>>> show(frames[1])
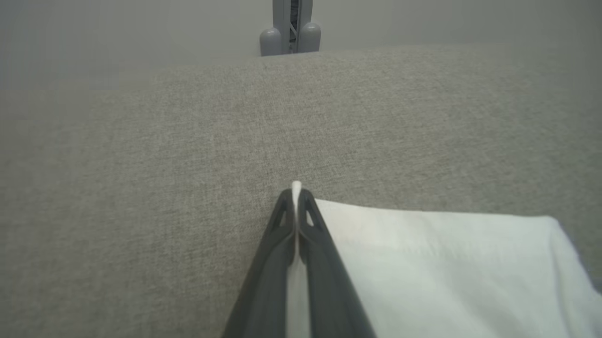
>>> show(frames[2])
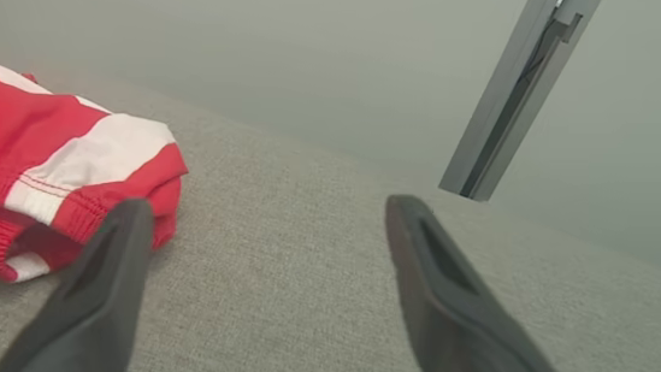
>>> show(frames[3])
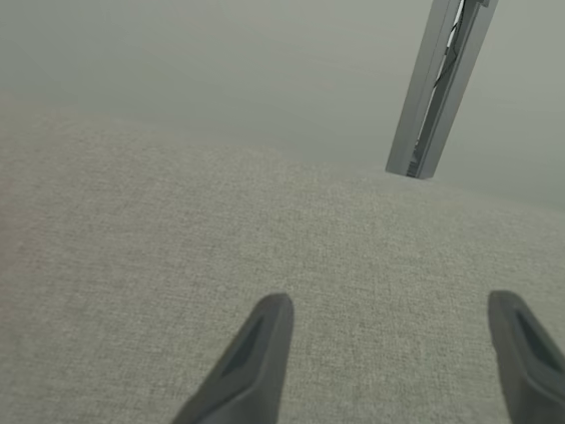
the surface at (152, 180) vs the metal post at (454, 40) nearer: the surface at (152, 180)
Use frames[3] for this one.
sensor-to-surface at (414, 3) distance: 57.1 cm
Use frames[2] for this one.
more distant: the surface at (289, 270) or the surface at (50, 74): the surface at (50, 74)
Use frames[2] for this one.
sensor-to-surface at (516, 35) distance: 71.1 cm
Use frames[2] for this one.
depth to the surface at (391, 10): 71.2 cm
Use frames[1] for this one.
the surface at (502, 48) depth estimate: 24.4 cm
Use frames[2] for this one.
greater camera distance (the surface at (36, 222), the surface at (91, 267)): the surface at (36, 222)
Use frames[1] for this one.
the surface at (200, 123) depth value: 13.7 cm
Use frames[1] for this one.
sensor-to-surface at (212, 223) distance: 10.4 cm
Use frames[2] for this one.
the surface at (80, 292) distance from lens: 8.1 cm
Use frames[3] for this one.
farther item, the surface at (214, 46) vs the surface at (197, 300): the surface at (214, 46)
